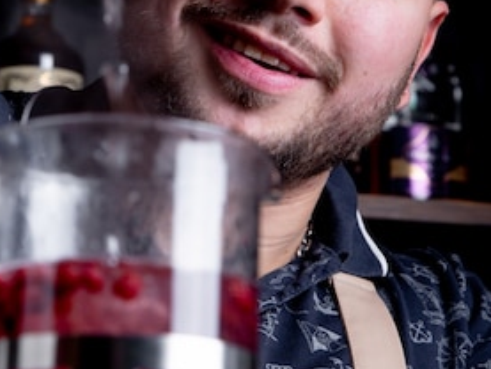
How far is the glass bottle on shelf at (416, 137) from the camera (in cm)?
193.3
